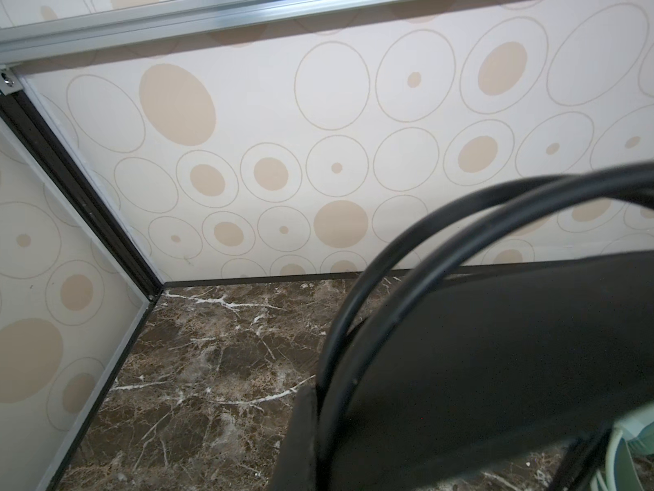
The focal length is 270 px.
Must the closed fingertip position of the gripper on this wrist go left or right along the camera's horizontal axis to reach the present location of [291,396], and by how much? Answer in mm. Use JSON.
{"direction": "left", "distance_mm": 51}

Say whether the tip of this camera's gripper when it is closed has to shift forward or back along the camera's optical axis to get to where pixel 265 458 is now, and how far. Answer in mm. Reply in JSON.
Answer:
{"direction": "forward", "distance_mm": 263}

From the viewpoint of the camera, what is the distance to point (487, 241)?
62 mm

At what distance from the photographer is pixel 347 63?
35.9 centimetres

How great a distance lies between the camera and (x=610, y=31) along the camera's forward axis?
33.5cm

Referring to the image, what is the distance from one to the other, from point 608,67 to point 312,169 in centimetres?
41.0

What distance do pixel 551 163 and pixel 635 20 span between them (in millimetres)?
171

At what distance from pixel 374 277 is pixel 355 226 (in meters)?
0.449

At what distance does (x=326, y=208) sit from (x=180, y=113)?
0.266 m

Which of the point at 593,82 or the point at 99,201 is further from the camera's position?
the point at 99,201

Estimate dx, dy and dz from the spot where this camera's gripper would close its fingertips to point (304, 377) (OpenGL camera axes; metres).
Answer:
(-0.033, -0.141, -0.332)

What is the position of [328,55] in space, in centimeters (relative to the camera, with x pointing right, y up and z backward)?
(0.2, 22.8, -35.3)

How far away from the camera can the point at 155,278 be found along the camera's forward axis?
61.1 cm

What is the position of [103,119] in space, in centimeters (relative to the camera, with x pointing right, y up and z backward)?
(-33.6, 17.6, -40.4)

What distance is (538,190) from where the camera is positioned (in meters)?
0.062

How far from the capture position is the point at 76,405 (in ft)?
1.481

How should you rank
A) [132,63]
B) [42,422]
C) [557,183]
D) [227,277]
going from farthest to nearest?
[227,277], [42,422], [132,63], [557,183]

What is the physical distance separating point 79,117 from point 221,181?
21.3cm

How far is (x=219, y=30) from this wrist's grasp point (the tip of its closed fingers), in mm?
381

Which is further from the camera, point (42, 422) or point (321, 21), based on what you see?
point (42, 422)

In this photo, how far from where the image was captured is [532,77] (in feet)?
1.203

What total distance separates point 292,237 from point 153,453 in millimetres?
372

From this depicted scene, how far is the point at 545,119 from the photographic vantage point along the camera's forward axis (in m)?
0.402

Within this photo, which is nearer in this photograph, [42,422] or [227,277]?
[42,422]

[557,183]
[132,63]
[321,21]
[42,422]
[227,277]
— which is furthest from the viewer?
[227,277]

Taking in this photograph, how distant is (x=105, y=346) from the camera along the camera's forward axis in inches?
20.18

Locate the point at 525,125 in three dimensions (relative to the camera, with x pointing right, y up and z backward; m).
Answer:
(0.292, 0.165, -0.407)
